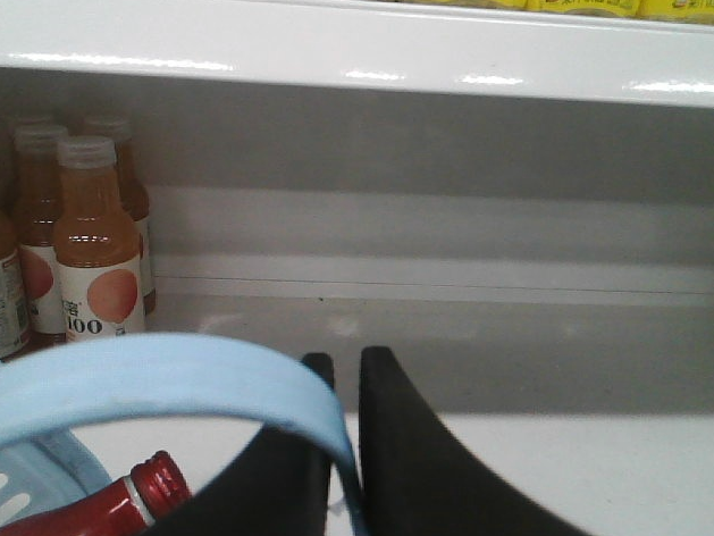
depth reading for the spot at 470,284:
0.65 meters
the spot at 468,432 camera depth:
0.45 meters
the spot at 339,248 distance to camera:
0.62 meters
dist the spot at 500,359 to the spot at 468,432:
0.12 meters
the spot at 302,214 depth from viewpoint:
0.60 meters
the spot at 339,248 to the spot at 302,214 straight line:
0.06 meters
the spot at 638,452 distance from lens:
0.45 meters
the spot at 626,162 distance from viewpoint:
0.60 meters
